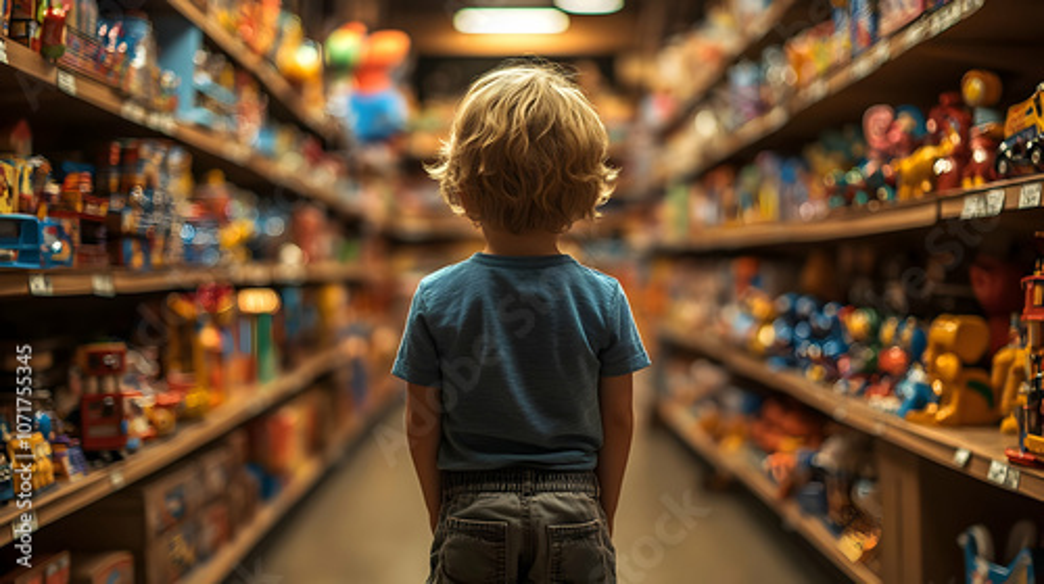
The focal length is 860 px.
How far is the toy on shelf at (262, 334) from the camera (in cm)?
319.9
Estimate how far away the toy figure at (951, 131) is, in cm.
187.1
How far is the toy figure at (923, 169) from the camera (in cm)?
193.9
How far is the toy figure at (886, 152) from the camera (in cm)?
217.7
